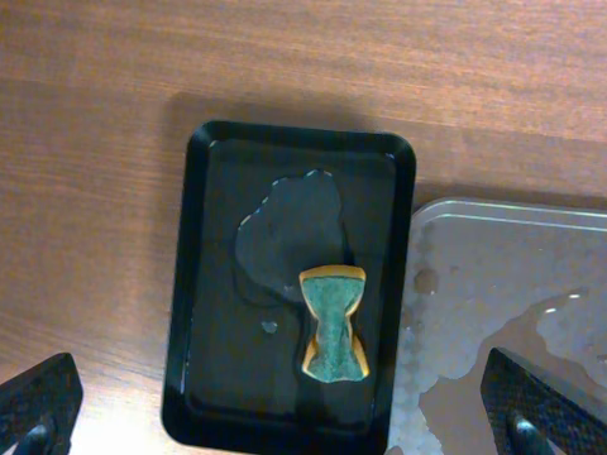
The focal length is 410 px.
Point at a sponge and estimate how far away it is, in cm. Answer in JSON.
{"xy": [331, 283], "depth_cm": 33.5}
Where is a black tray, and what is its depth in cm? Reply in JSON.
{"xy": [245, 405], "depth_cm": 37.3}
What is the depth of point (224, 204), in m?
0.378
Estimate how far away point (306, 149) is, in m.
0.367
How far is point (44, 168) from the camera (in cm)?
39.5
